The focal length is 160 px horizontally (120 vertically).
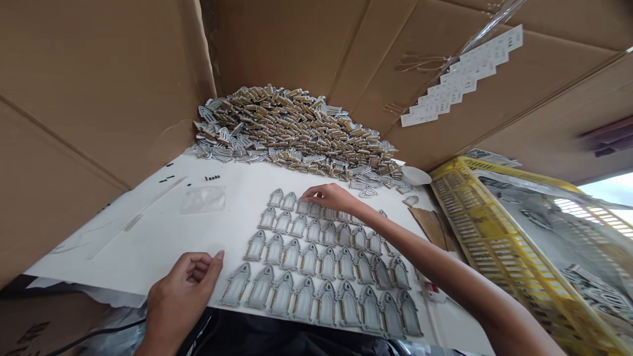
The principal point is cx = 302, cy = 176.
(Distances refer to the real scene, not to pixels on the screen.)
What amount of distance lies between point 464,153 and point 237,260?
30.60 inches

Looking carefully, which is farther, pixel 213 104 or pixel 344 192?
pixel 213 104

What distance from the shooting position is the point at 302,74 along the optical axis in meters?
1.472

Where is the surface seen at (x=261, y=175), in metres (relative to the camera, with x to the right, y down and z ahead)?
(-0.131, -0.006, 0.497)

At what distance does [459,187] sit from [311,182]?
0.466 meters

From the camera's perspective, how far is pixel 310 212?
424 millimetres

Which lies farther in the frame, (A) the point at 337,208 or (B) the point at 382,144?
(B) the point at 382,144

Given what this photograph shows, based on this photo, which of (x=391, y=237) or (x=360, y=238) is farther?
(x=360, y=238)

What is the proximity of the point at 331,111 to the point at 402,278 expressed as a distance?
594mm

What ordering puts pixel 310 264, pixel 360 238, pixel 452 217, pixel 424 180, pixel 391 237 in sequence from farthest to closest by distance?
pixel 424 180 > pixel 452 217 > pixel 360 238 > pixel 310 264 > pixel 391 237

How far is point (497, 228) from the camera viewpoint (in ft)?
1.181

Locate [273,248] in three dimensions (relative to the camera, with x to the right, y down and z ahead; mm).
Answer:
(-62, 205, 334)

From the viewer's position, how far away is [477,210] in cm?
41.9

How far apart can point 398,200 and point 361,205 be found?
29.0 centimetres

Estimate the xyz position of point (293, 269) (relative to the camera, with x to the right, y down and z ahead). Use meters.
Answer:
(-0.017, 0.246, 0.309)

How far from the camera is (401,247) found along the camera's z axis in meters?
0.282

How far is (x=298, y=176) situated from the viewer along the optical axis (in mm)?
527

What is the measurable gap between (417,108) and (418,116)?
3.5 cm

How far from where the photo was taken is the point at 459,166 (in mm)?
512

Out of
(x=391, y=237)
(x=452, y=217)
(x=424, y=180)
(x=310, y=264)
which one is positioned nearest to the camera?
(x=391, y=237)

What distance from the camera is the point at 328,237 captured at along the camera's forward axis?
377mm

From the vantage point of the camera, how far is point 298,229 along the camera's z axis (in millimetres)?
380

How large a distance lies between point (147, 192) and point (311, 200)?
16.07 inches
